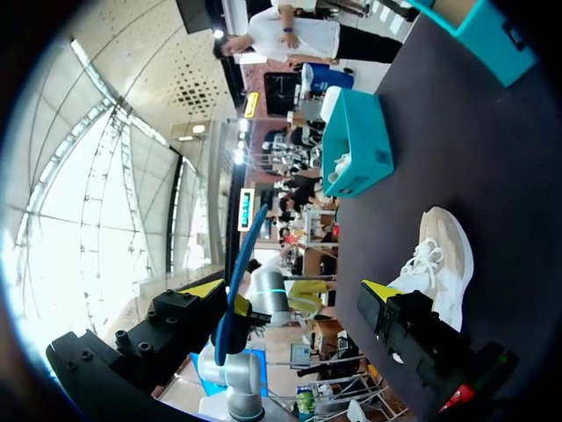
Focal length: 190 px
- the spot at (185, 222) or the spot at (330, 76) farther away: spot at (185, 222)
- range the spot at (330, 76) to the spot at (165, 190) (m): 5.41
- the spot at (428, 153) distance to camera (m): 0.31
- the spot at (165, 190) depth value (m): 4.77
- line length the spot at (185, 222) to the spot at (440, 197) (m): 6.39
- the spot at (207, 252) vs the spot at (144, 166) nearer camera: spot at (144, 166)
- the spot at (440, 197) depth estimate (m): 0.29
